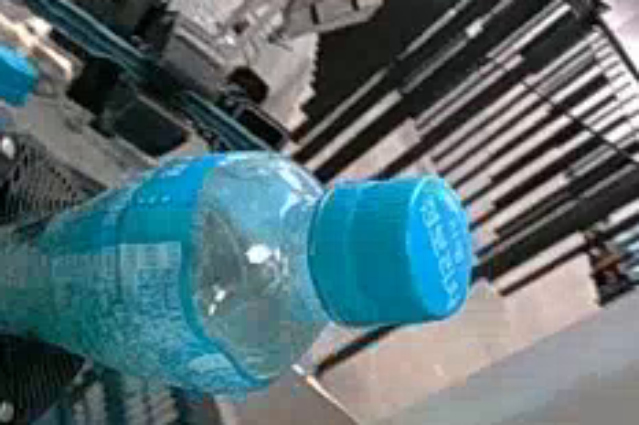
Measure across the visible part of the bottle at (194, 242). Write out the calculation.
Physical span ≈ 4.8 cm
Opposite edges: (194, 160), (194, 387)
Span in the image = 387 - 160 = 227 px
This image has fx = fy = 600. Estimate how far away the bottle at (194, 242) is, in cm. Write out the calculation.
Depth = focal length × physical span / span in the image = 600 × 4.8 / 227 = 12.7 cm
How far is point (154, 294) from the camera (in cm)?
12.0
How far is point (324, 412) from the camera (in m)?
1.332
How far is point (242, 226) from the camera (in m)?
0.116
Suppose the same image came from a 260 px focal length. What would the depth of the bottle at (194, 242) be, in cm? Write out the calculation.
Depth = focal length × physical span / span in the image = 260 × 4.8 / 227 = 5.5 cm
